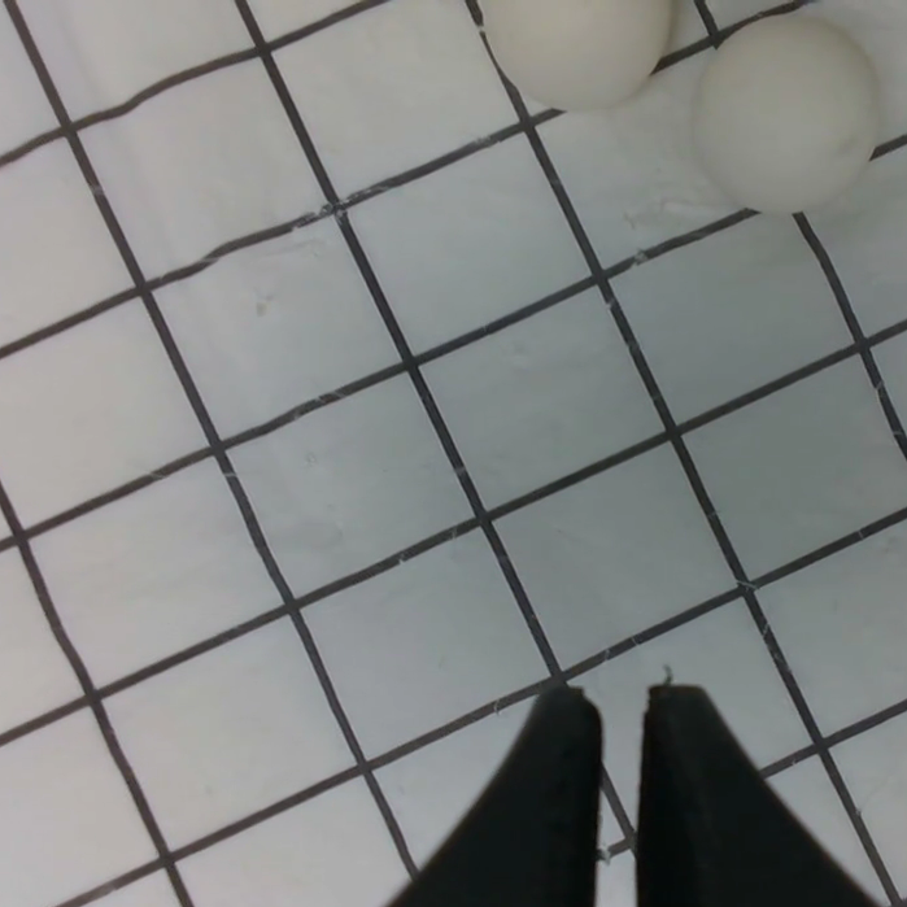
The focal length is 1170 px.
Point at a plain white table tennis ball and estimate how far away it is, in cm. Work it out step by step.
Position in the image: (785, 118)
Edge pixels: (693, 113), (877, 113)
Size in pixels = 877 − 693 = 184 px
Actual size ≈ 3.8 cm
Depth = focal length × actual size ÷ size in pixels = 1170 × 3.8 ÷ 184 = 24.2 cm
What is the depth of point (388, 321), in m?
0.263
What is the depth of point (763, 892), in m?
0.078
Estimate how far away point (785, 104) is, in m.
0.238
